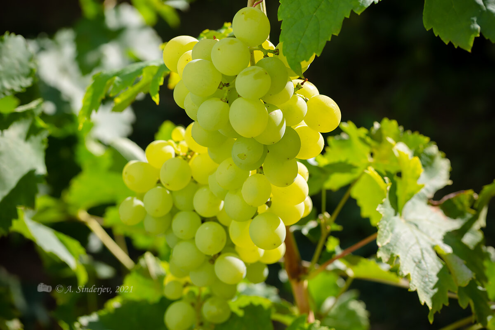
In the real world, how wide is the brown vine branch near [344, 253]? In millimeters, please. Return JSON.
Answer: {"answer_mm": 3}
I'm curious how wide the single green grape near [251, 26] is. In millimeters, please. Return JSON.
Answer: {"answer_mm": 17}
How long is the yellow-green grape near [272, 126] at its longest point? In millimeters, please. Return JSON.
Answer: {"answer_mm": 17}
